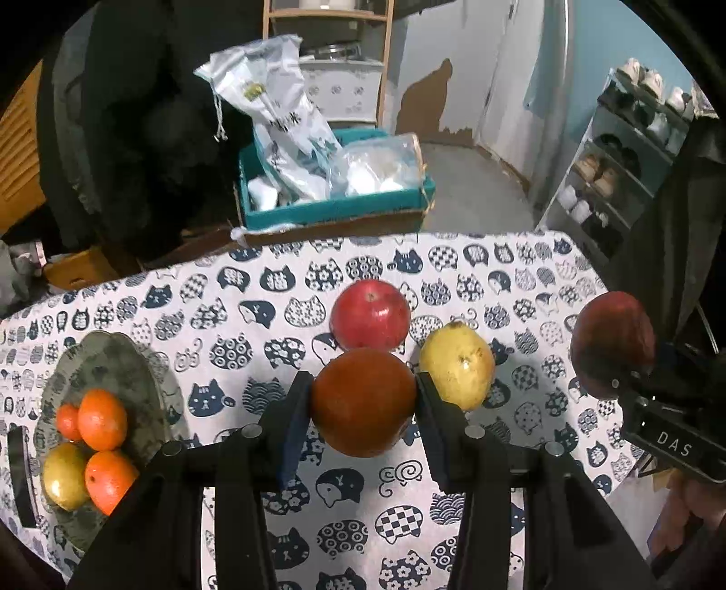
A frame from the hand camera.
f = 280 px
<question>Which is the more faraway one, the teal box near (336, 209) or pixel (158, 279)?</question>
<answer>It would be the teal box near (336, 209).</answer>
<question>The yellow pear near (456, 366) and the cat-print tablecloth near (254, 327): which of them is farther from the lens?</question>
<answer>The cat-print tablecloth, it's more distant.</answer>
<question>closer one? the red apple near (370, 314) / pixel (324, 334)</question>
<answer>The red apple near (370, 314).</answer>
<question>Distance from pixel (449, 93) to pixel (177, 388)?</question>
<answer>Just about 1814 millimetres.</answer>
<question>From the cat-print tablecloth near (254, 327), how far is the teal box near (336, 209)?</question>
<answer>They're about 267 millimetres apart.</answer>
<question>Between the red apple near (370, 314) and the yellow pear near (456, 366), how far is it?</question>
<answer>Somewhere around 84 millimetres.</answer>
